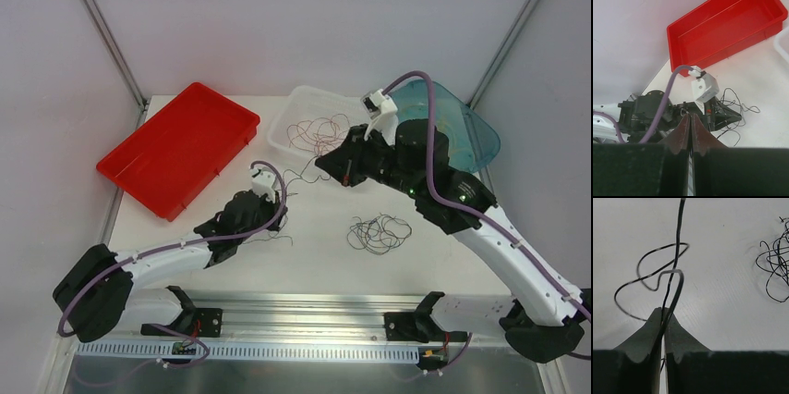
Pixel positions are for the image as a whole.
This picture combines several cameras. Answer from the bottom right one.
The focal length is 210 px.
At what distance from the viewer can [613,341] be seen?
0.226 meters

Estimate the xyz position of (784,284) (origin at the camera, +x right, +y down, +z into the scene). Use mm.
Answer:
(137, -18, 331)

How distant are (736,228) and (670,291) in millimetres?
145

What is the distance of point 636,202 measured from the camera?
0.893 ft

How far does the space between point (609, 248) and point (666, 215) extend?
3.64 inches

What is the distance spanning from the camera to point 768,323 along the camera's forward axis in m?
0.305

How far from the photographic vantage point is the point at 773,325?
30.7 centimetres

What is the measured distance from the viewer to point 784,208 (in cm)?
36.8

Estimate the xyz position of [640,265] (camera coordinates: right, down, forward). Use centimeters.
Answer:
(-6.2, -3.8, 25.6)

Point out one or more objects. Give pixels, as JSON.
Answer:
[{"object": "dark cable", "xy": [678, 236]}]

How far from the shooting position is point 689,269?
279 mm

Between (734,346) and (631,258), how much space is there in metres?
0.170

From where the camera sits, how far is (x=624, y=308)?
0.237 m

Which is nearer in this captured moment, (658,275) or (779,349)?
(658,275)

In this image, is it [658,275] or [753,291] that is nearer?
[658,275]

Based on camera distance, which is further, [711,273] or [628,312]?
[711,273]

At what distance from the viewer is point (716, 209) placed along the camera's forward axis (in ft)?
1.038

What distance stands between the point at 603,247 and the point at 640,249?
0.046m
